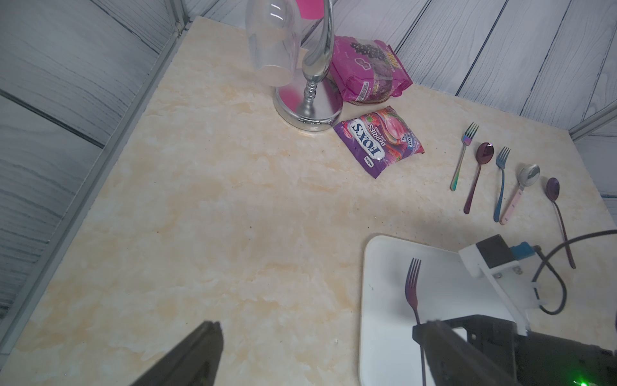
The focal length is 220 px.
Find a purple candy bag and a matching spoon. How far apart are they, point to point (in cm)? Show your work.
Purple candy bag: pixel (369, 74), depth: about 42.3 cm
Matching spoon: pixel (553, 184), depth: about 51.6 cm
Gap across the image: about 50.5 cm
Depth gap = 51.6 - 42.3 = 9.3 cm
Total distance = sqrt(gap across the image^2 + depth gap^2) = sqrt(50.5^2 + 9.3^2) = 51.3 cm
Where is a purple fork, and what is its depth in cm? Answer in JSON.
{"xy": [414, 267], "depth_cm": 35.6}
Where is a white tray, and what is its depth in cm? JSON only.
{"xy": [384, 320], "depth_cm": 31.6}
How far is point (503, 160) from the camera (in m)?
0.525
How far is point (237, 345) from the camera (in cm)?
26.7
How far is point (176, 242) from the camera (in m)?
0.296
